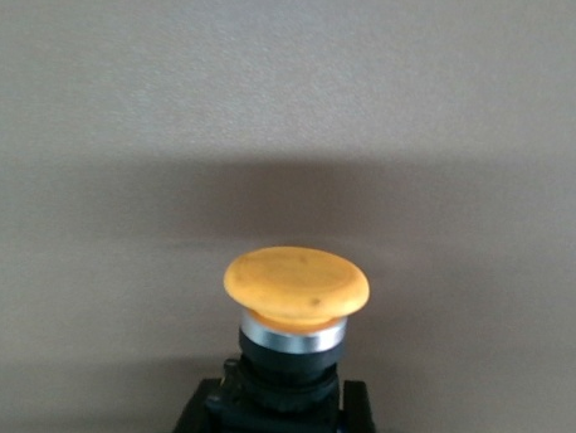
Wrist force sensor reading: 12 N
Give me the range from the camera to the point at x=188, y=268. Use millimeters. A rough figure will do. 174
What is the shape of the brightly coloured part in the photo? Round and flattened, like a mushroom cap
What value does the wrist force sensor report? The wrist force sensor reports 12 N.
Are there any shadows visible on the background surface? Yes, soft dark shadows are visible on the background surface.
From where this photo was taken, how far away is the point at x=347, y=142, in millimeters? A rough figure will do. 167
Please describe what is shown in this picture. The picture shows a rounded yellow-orange cap with a silver band beneath it, mounted on a black base in front of a plain greyish surface with soft shadows.
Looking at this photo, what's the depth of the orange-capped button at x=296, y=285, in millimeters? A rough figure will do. 128
